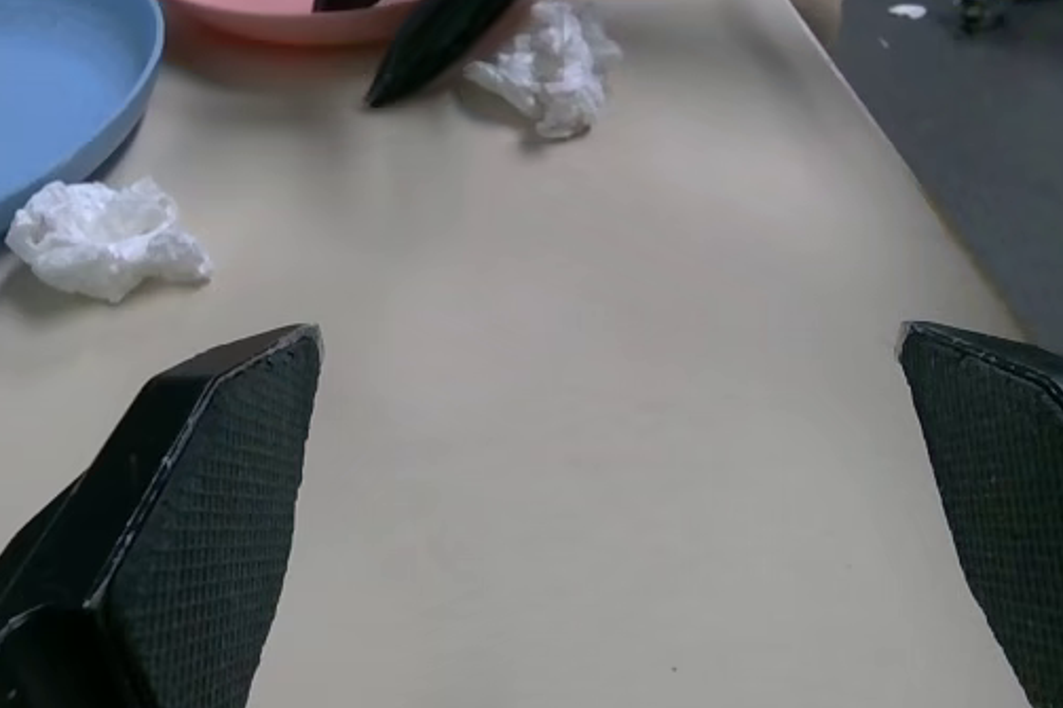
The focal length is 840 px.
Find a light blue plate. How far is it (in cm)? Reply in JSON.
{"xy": [3, 64], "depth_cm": 32.9}
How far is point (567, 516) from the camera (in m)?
0.199
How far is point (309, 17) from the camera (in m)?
0.325
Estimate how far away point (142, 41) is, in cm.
32.6
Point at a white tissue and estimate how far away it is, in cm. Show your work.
Location: (96, 239)
Opposite edges: (9, 246), (191, 238)
Size in the image = √((191 − 9)² + (246 − 238)²) = 182 px
True size ≈ 5.2 cm
Distance from the camera = focal length × true size / size in the image = 840 × 5.2 / 182 = 24.0 cm
